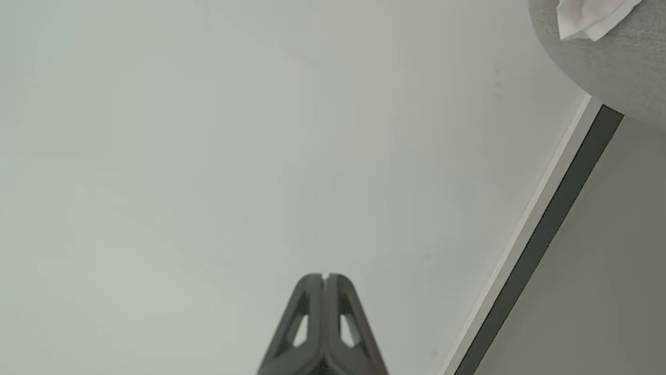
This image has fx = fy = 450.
Estimate how far from the lens the spot at pixel <461, 280> is. (Unit: cm) 77.9
From the spot at pixel <260, 16>, how far is the spot at pixel <524, 154> in cm? 42.8
How far is the spot at pixel <531, 139> to the spot at pixel <338, 71> in cm? 30.6
Where along the depth axis is the spot at pixel <531, 139>, counting from the camera in cm? 69.1
How far back from the lens is the spot at pixel <260, 16> in cm? 60.2
What depth would a depth sensor at the camera report for the spot at pixel <11, 232> in cm? 67.9
